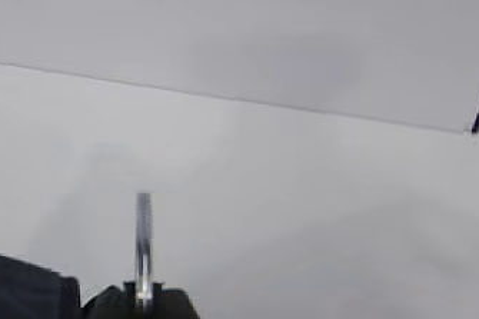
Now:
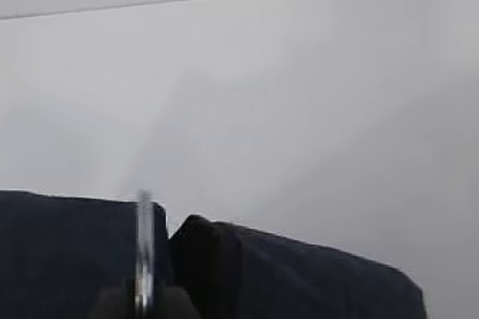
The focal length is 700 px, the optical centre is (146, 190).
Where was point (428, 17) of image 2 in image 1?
[328, 152]
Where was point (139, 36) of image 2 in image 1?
[64, 103]
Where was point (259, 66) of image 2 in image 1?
[172, 159]
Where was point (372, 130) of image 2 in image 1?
[263, 243]
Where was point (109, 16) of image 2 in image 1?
[39, 77]
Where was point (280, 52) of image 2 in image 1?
[194, 151]
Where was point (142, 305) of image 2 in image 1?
on the gripper
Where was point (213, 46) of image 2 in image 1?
[133, 130]
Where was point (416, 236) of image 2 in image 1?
out of view
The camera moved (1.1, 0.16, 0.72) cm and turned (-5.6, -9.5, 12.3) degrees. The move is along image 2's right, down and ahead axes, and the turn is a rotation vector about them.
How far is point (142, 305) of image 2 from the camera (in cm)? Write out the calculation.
Same point in image 1: it moves with the camera, so can't triangulate
Estimated depth ≈ 10.9 cm
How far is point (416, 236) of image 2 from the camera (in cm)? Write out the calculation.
Same point in image 1: out of view, so can't triangulate
Estimated depth ≈ 32.2 cm
